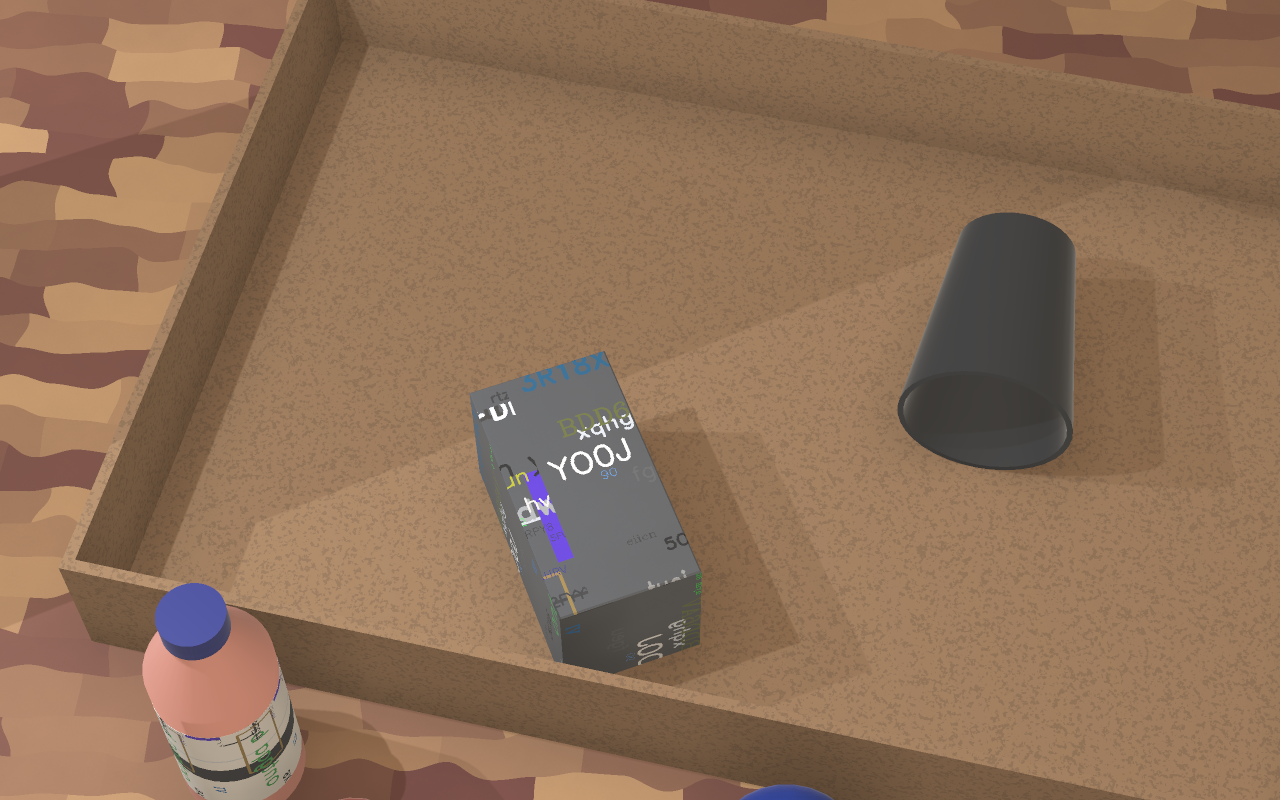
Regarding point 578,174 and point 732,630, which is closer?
point 732,630

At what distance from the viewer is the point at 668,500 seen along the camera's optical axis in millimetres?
1095

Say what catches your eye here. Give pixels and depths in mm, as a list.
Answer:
- box [587, 517]: 1091 mm

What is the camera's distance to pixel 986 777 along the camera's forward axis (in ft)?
3.398

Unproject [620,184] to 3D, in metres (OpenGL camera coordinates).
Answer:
(-0.011, 0.119, -1.290)

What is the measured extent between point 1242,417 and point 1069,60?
0.825 ft

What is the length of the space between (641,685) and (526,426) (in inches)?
5.72

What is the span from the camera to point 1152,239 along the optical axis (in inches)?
49.88

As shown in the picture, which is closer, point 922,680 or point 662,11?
point 922,680

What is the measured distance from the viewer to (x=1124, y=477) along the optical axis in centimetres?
118.7

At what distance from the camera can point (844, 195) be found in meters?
1.285

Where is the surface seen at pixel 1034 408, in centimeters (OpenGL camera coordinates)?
(20.0, -0.4, -119.1)

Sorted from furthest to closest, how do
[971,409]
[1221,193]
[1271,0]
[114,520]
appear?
[1271,0] > [1221,193] > [971,409] > [114,520]

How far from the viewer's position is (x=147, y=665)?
3.329 ft

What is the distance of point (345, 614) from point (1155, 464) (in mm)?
415

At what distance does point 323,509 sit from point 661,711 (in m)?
0.226

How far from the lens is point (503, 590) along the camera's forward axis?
1155 mm

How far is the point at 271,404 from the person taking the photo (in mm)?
1215
